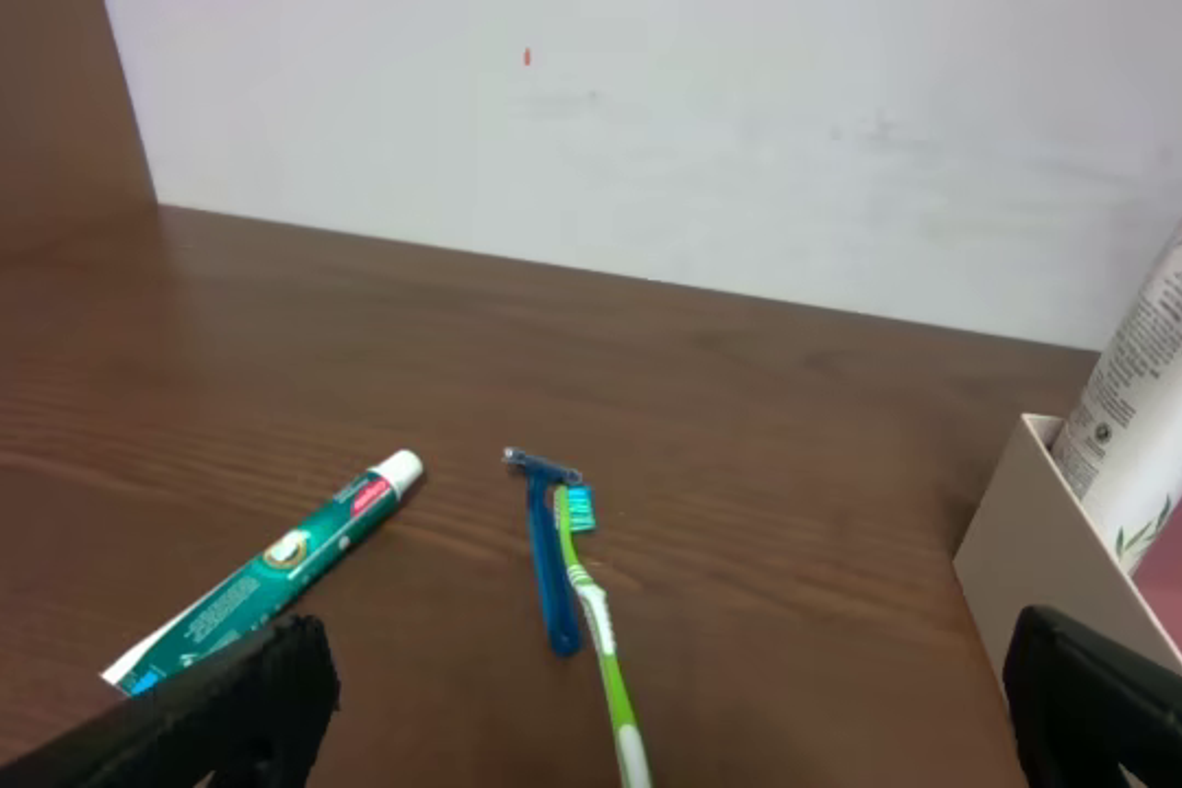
[request] If a crop mistakenly cut the teal toothpaste tube out of the photo, which half was kept, left or right?
[reply] Right.
[request] If someone accidentally deleted half the image and the teal toothpaste tube survived, which half went, left or right?
[reply] Right.
